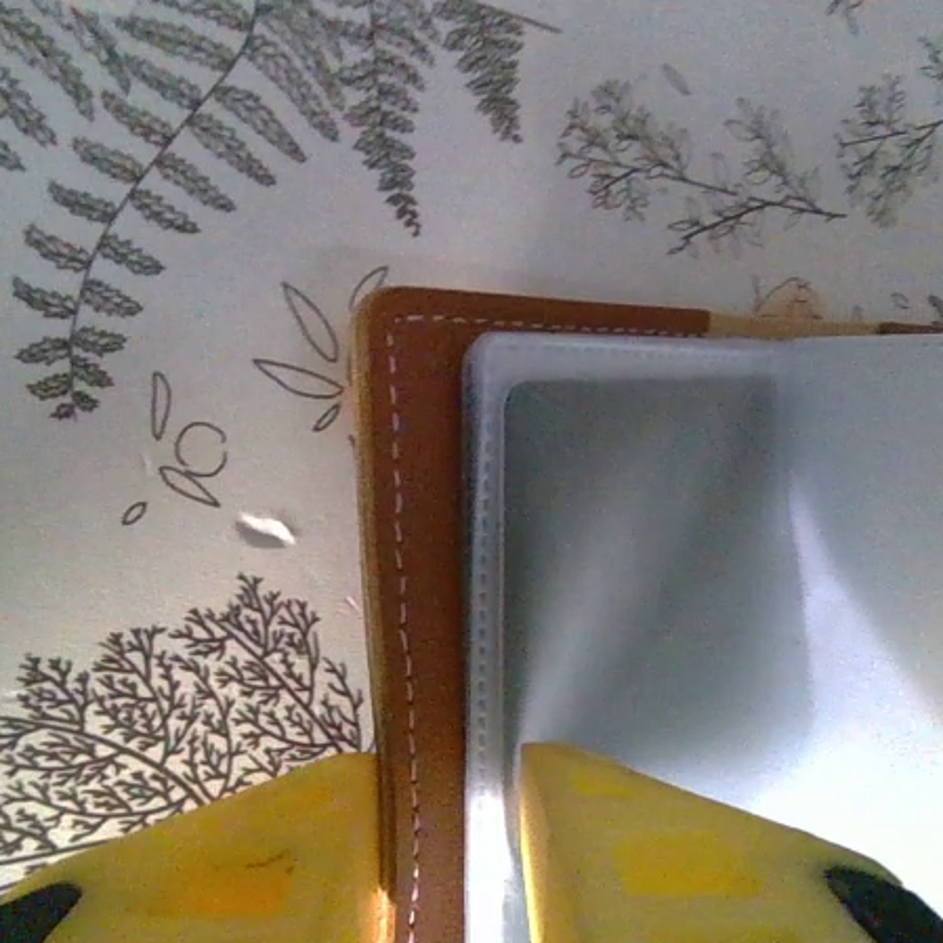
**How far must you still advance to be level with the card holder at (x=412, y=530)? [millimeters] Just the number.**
8

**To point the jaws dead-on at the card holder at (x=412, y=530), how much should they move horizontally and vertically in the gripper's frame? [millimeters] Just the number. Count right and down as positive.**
-4, -29

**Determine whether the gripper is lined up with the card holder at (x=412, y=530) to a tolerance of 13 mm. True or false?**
False.

